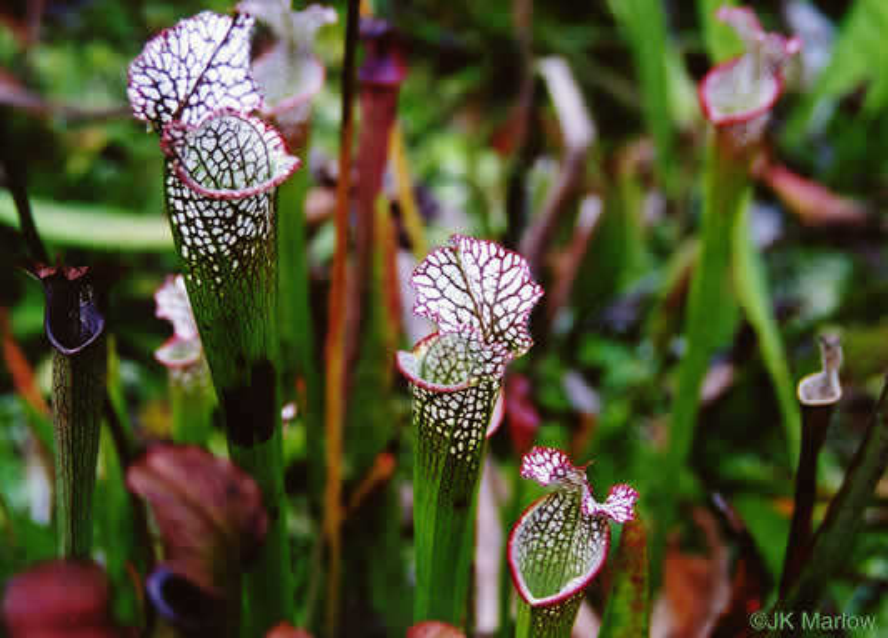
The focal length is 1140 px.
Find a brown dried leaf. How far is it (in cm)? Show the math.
Position in the image: (200, 513)
Edges: (157, 445), (239, 572)
Size in pixels = √((239 − 157)² + (572 − 445)²) = 151 px
True size ≈ 5.9 cm
Distance = focal length × true size ÷ size in pixels = 1140 × 5.9 ÷ 151 = 44.5 cm
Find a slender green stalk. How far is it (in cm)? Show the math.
Position in the image: (707, 290)
Edges: (677, 467), (717, 134)
Size in pixels = √((717 − 677)² + (467 − 134)²) = 335 px
True size ≈ 21.3 cm
Distance = focal length × true size ÷ size in pixels = 1140 × 21.3 ÷ 335 = 72.5 cm
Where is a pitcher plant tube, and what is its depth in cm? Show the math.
Position in the image: (229, 247)
Edges: (194, 17), (279, 617)
Size in pixels = √((279 − 194)² + (617 − 17)²) = 606 px
True size ≈ 26.5 cm
Distance = focal length × true size ÷ size in pixels = 1140 × 26.5 ÷ 606 = 49.9 cm
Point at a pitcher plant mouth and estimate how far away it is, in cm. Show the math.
Position in the image: (562, 530)
Edges: (540, 607), (580, 467)
Size in pixels = √((580 − 540)² + (607 − 467)²) = 146 px
True size ≈ 6.5 cm
Distance = focal length × true size ÷ size in pixels = 1140 × 6.5 ÷ 146 = 50.8 cm
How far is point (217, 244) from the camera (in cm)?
48.1
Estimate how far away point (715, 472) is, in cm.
108.7
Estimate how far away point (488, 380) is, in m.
0.498
